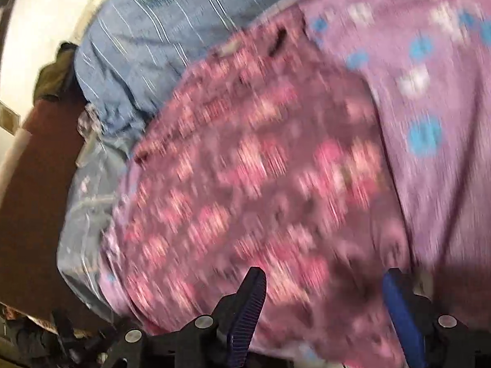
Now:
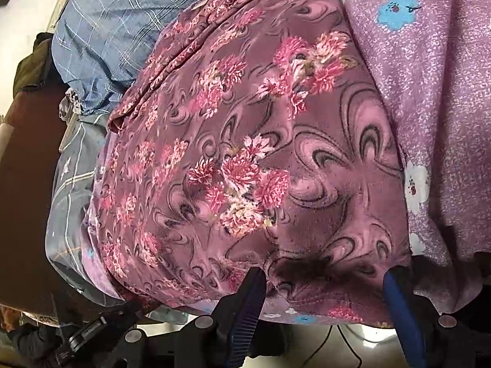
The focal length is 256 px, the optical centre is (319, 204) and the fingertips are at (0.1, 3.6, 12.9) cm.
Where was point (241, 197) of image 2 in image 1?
[283, 273]
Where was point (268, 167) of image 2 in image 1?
[308, 253]
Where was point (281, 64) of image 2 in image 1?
[323, 168]
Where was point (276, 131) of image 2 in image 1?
[315, 224]
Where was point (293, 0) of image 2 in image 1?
[331, 89]
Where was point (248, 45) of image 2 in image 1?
[289, 133]
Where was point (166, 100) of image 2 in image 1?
[202, 159]
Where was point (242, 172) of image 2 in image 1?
[285, 253]
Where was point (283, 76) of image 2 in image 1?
[324, 182]
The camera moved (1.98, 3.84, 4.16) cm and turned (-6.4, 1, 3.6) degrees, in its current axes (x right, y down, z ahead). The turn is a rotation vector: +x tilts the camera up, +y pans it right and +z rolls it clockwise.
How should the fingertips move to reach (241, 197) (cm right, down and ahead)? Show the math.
Same point in image 1: (283, 273)
Lens distortion: too large to triangulate
Estimated depth ≈ 15.2 cm
Right of the camera ≈ -4.8 cm
Down from the camera ≈ -0.5 cm
From the fingertips = (right, down, depth) - fingertips = (-4.8, -0.5, 15.2) - (0.1, 3.6, 12.9) = (-4.9, -4.1, 2.3) cm
Is that point where the fingertips would close? no
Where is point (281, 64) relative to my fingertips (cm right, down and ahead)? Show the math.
Same point in image 1: (323, 168)
Lens distortion: too large to triangulate
Estimated depth ≈ 13.9 cm
Right of the camera ≈ -2.3 cm
Down from the camera ≈ -8.6 cm
From the fingertips = (right, down, depth) - fingertips = (-2.3, -8.6, 13.9) - (0.1, 3.6, 12.9) = (-2.4, -12.2, 1.0) cm
Is that point where the fingertips would close? no
